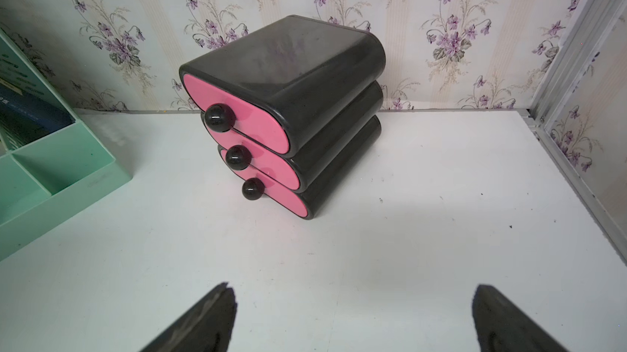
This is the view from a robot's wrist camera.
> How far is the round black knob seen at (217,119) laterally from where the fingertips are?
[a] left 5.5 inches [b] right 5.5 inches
[a]
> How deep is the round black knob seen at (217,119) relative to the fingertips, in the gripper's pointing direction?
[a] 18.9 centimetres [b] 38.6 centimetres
[a]
